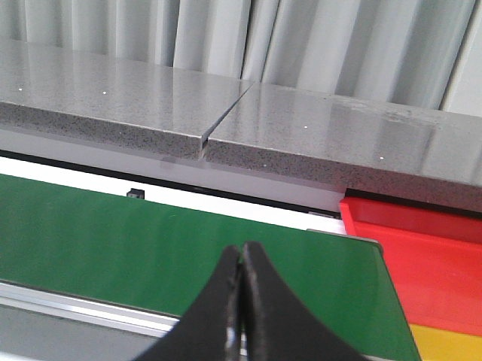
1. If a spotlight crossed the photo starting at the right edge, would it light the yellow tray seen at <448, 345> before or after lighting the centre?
before
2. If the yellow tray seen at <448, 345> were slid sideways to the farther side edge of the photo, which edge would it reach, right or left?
left
